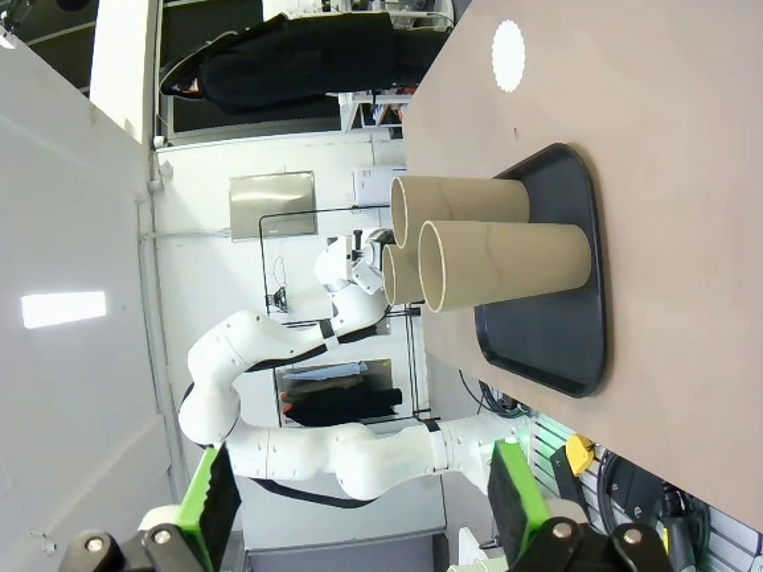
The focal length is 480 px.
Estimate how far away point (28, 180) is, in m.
2.283
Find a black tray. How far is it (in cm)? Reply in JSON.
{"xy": [548, 340], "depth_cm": 53.6}
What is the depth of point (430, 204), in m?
0.522
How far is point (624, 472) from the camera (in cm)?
57.3
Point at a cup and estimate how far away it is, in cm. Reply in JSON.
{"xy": [474, 262], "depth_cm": 40.4}
